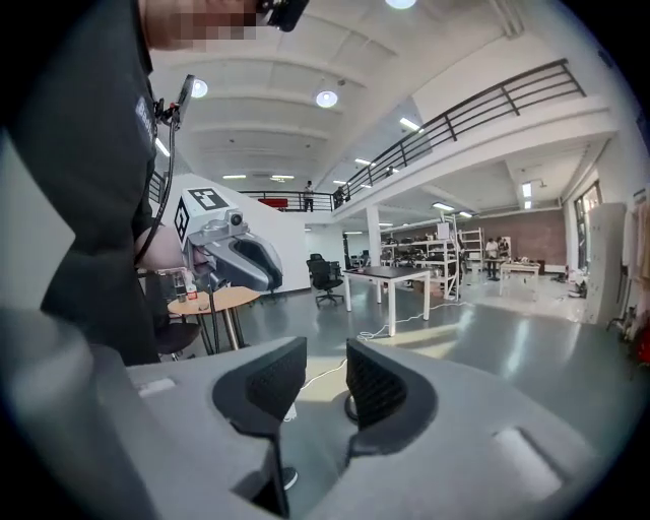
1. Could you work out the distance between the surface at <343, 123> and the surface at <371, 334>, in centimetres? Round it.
~615 cm
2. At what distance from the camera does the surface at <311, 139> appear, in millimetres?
~5117 mm
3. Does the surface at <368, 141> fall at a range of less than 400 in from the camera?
yes
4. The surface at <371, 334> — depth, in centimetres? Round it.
~171 cm
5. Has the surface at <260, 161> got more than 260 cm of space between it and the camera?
yes
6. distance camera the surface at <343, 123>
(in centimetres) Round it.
~425 cm
